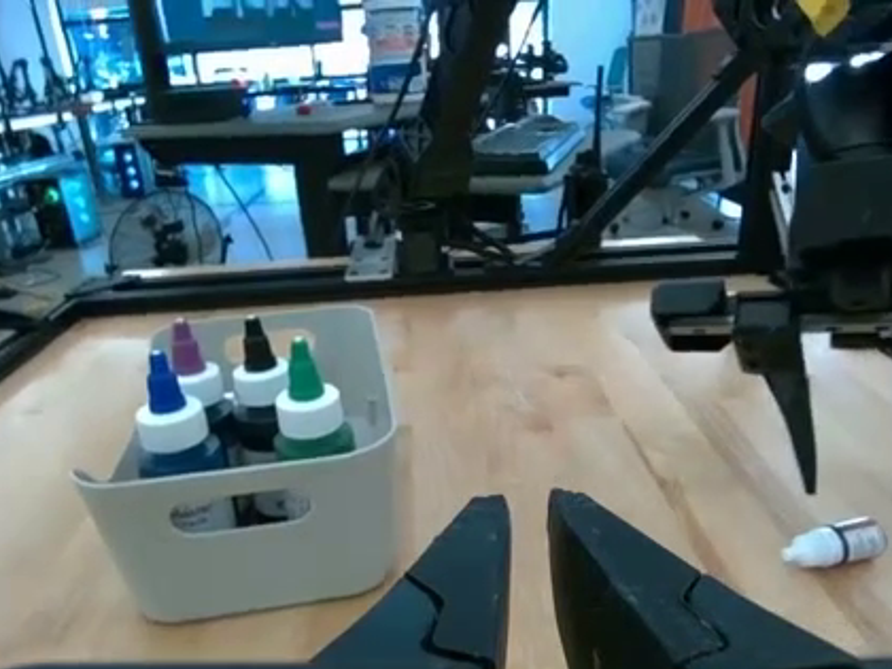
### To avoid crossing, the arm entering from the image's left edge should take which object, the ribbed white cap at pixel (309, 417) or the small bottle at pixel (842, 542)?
The ribbed white cap

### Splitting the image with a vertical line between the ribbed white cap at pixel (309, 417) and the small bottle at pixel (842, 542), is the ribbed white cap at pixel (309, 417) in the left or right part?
Left

